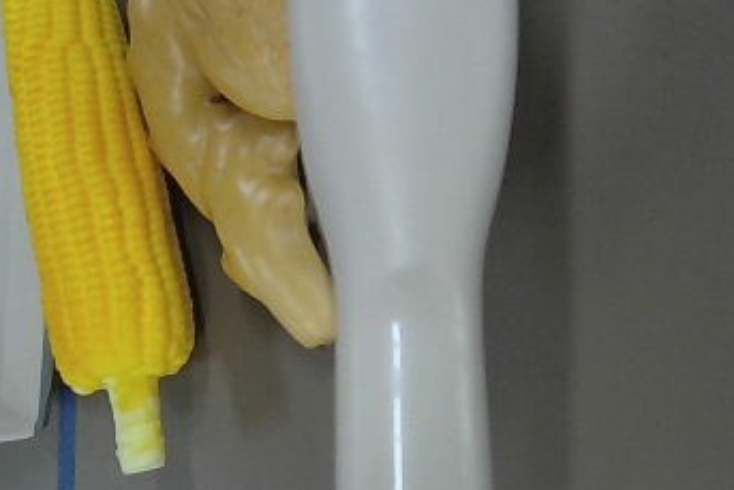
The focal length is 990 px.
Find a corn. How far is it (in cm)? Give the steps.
Pixel: (105, 247)
Opposite edges: (24, 193), (156, 166)
Size in the image = √((156 − 24)² + (193 − 166)²) = 135 px
True size ≈ 4.5 cm
Depth = focal length × true size / size in the image = 990 × 4.5 / 135 = 33.0 cm
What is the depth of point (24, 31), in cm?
33.7
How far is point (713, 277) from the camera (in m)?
0.254
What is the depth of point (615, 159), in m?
0.267
